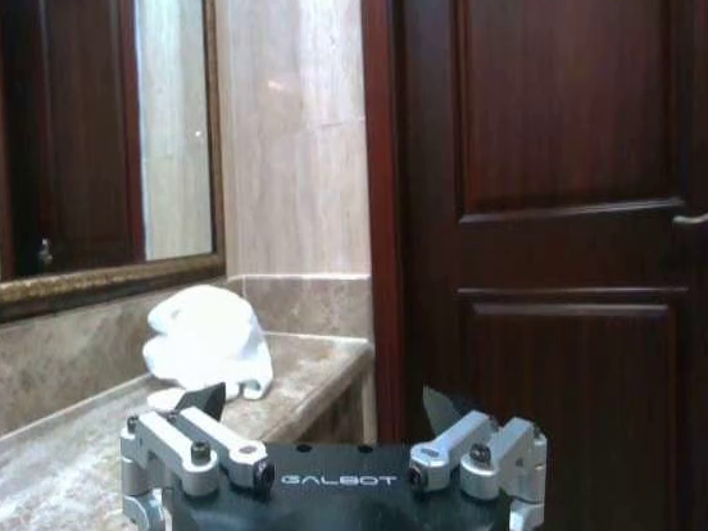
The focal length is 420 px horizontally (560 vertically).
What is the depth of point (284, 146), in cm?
110.5
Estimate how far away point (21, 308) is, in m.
0.623
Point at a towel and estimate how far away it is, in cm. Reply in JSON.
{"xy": [207, 337], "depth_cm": 76.8}
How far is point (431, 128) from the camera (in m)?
1.036
